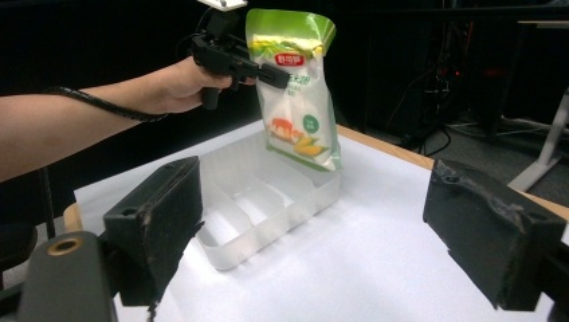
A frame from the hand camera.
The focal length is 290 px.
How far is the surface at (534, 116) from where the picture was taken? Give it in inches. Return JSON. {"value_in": 70.2}
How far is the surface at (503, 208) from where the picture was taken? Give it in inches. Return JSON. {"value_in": 2.6}
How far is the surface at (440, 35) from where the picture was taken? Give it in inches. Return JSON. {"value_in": 63.4}
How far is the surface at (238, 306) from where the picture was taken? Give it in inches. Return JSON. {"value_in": 12.6}
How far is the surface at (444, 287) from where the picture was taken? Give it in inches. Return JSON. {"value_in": 12.2}
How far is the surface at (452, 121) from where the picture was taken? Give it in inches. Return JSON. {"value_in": 78.5}
